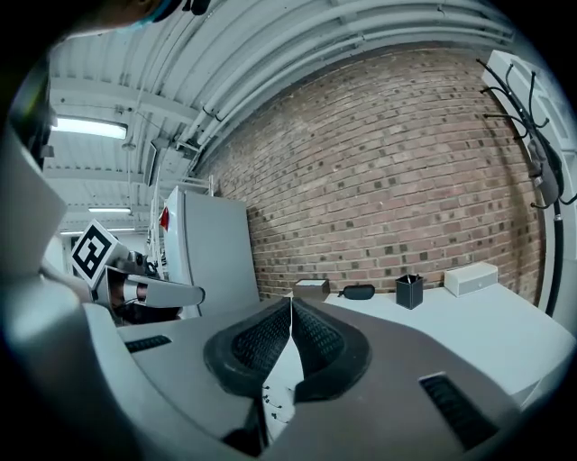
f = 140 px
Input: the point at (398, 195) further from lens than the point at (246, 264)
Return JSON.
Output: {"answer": false}
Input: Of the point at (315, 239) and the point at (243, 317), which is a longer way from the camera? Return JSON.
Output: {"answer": "point at (315, 239)"}
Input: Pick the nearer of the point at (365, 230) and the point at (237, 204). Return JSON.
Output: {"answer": "point at (365, 230)"}
